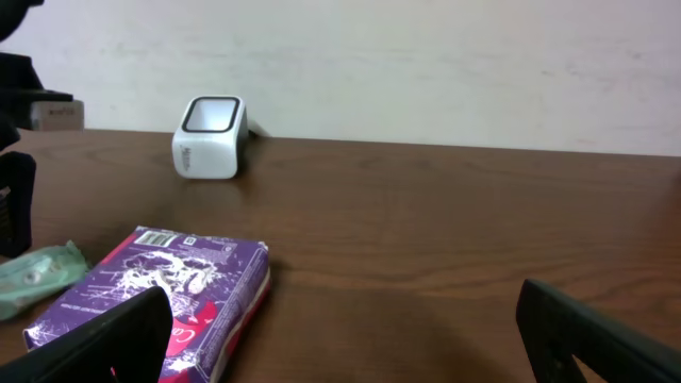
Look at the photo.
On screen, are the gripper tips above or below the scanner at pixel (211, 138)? below
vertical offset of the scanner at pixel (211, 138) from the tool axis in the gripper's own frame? 5.8 cm down
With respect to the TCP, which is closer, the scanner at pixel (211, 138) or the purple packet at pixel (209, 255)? the purple packet
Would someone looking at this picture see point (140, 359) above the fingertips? no
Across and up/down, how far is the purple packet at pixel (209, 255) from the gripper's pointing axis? 10.1 cm left, 8.6 cm down
